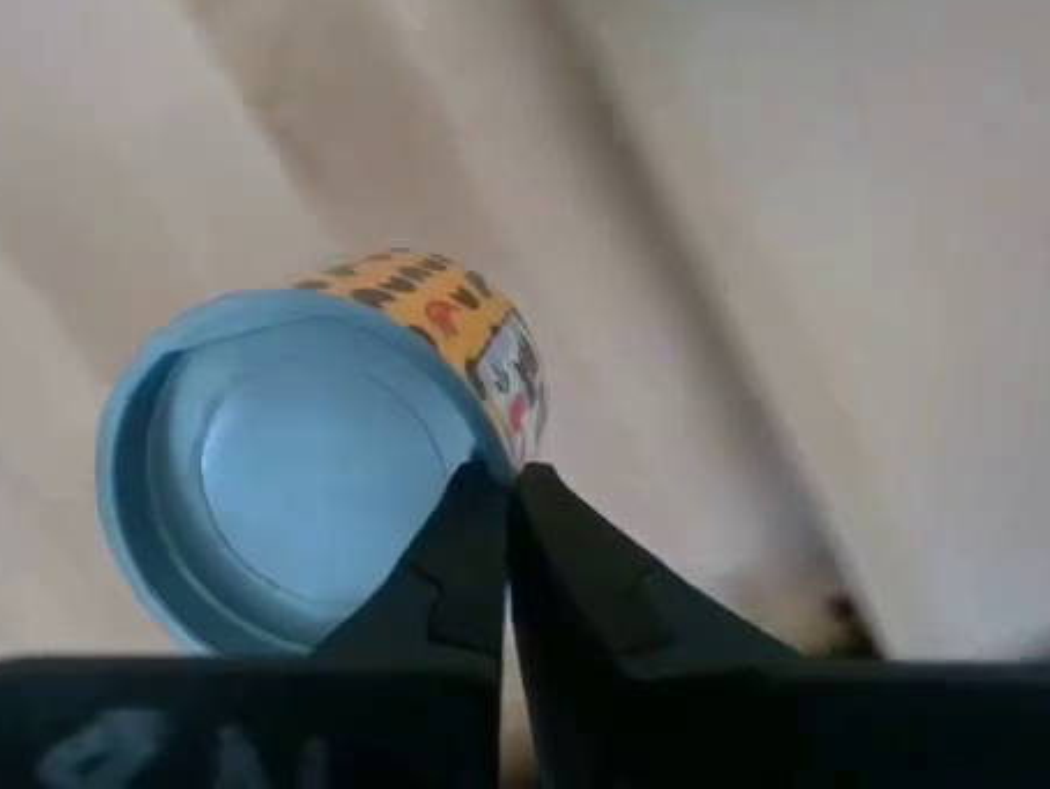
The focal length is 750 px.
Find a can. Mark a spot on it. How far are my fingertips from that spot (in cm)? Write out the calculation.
Where the fingertips would meet: at (499, 497), depth: about 10.9 cm
Can: at (301, 408), depth: about 11.9 cm
Forward = object depth - fingertip depth = 11.9 - 10.9 = 1.0 cm
Right of the fingertips: about -3.0 cm
Down from the fingertips: about -1.2 cm
Straight-line distance = sqrt(forward^2 + right^2 + down^2) = sqrt(1.0^2 + (-3.0)^2 + (-1.2)^2) = 3.4 cm
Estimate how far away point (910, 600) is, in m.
0.228
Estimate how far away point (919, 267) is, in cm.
19.7
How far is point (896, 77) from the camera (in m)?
0.183
